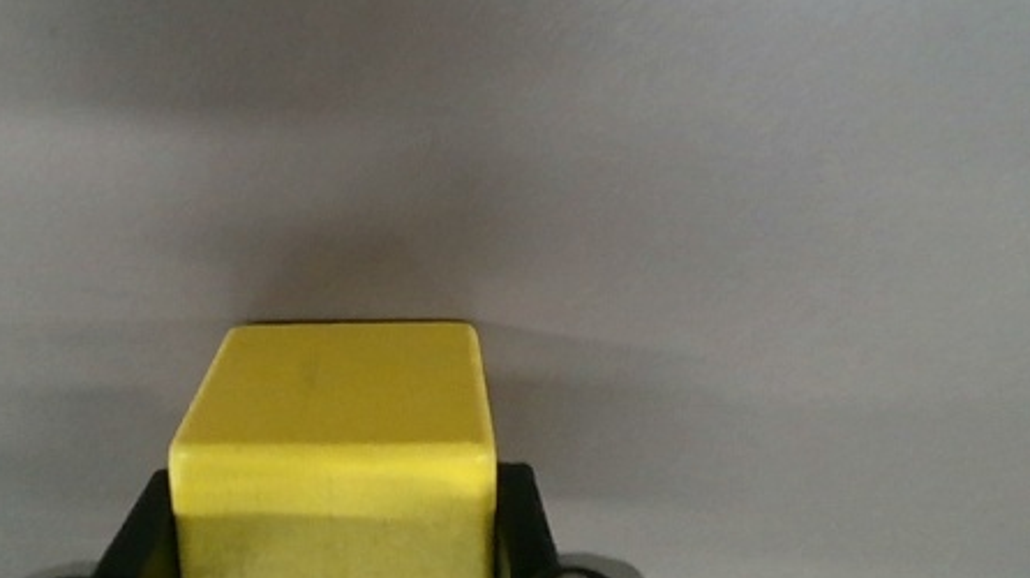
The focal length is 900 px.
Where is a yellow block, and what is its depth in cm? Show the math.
Pixel: (331, 456)
Opposite edges: (178, 521), (490, 521)
Size in the image = 490 - 178 = 312 px
True size ≈ 4.7 cm
Distance from the camera = focal length * true size / size in the image = 900 * 4.7 / 312 = 13.6 cm
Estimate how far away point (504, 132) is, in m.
0.169
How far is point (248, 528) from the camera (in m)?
0.136
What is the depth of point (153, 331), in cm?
18.2
